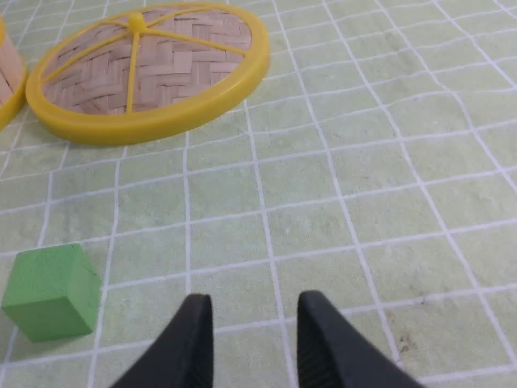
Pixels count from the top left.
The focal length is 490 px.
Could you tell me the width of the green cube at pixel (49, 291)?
~4.8 cm.
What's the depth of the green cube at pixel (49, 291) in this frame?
~21.9 cm.
